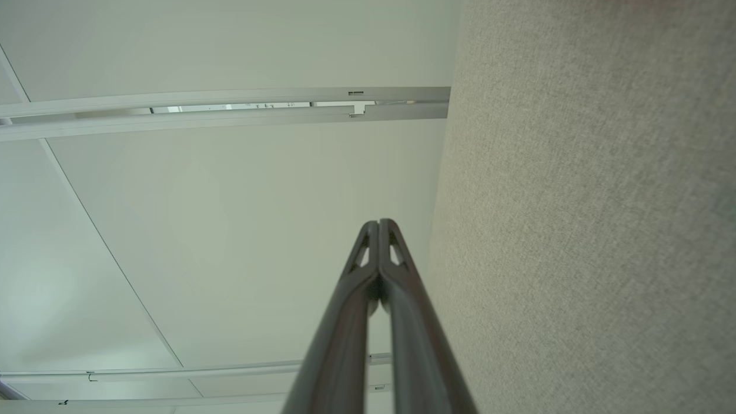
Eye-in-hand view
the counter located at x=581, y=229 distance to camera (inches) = 6.2
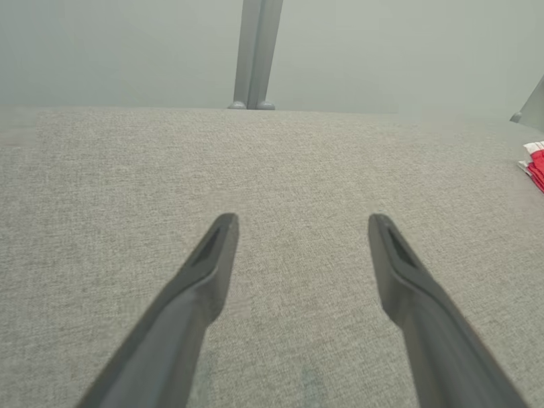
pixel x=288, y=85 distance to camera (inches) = 26.7
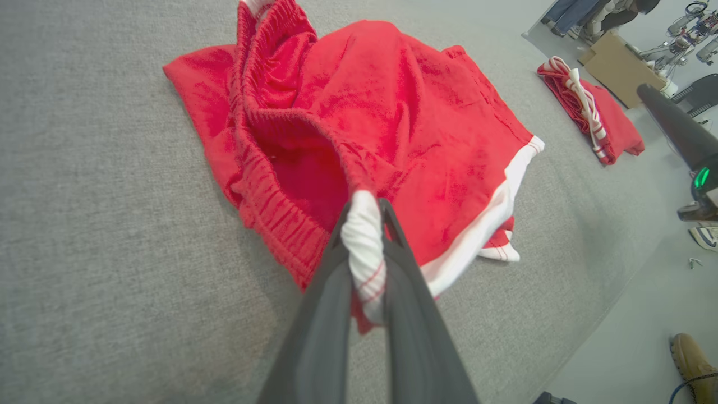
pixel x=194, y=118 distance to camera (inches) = 5.9
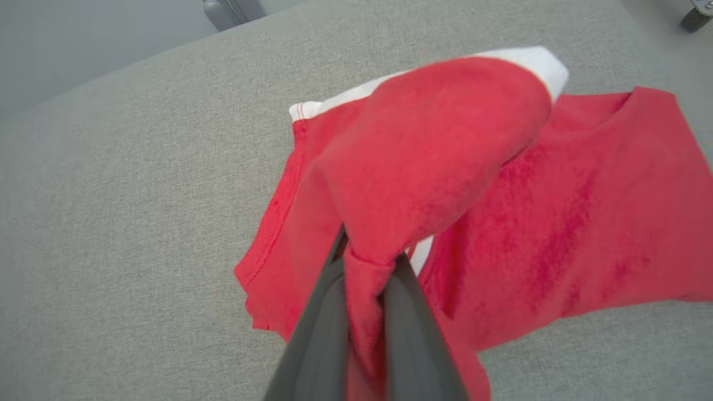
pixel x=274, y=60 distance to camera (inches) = 10.5
